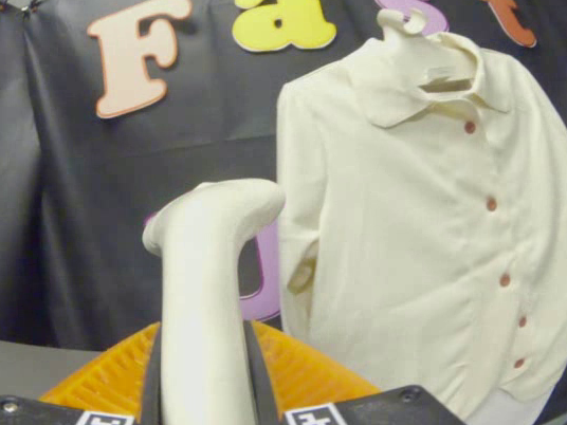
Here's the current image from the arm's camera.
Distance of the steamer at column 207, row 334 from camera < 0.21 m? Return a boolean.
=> true
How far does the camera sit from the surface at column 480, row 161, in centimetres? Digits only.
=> 35.4
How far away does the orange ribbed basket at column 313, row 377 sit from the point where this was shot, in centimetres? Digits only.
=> 10.4
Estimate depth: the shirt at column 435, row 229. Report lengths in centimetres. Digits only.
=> 33.9
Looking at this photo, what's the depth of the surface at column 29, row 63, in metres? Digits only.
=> 0.601
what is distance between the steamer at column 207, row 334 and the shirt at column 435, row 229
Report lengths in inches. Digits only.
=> 11.6
